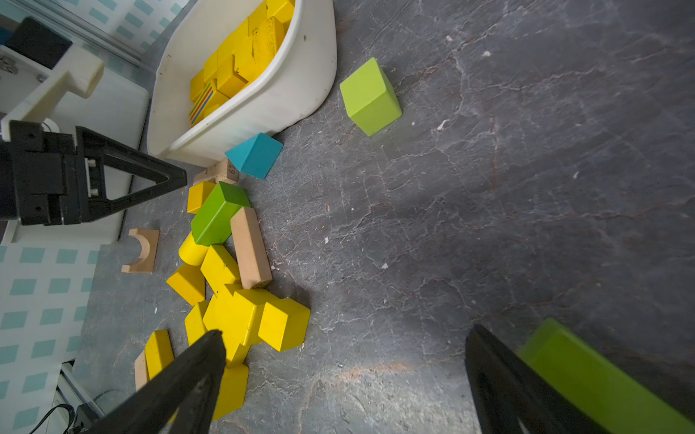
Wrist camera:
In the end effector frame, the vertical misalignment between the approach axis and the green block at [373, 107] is 7.2cm up.
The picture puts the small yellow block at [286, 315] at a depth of 17.5cm.
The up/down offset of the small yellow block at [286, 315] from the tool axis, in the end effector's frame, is 5.3cm down.
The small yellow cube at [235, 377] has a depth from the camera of 20.7cm.
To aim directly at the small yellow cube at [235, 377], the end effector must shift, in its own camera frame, down.
